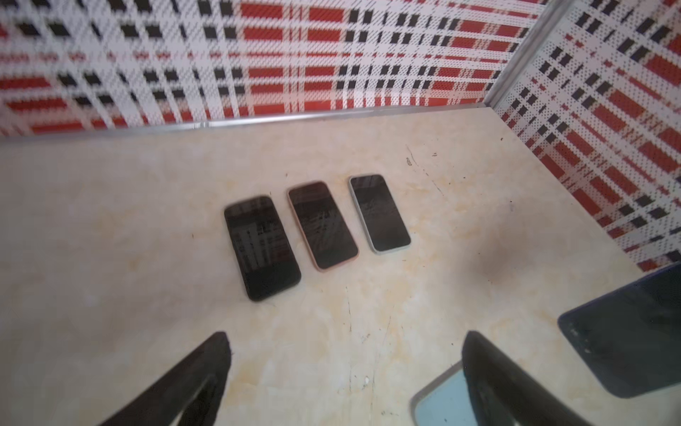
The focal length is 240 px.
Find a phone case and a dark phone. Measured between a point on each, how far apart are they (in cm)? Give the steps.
Phone case: pixel (403, 247), depth ≈ 40.0 cm
Dark phone: pixel (384, 225), depth ≈ 41.1 cm
Offset across the image ≈ 4.5 cm
Depth offset = 41.1 - 40.0 = 1.1 cm
Straight-line distance = √(offset across the image² + depth offset²) = √(4.5² + 1.1²) = 4.6 cm
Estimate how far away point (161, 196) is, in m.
0.373
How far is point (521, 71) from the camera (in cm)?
67.3
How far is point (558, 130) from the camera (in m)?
0.626
